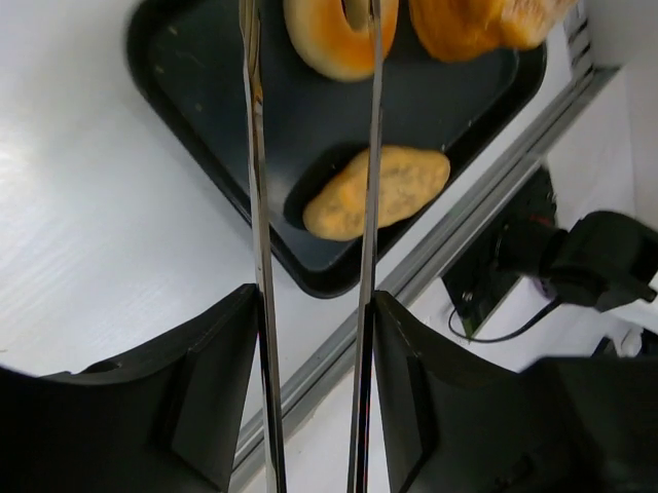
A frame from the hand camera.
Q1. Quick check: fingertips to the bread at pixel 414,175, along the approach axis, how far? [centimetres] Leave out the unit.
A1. 16.7

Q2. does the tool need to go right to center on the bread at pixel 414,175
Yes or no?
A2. Yes.

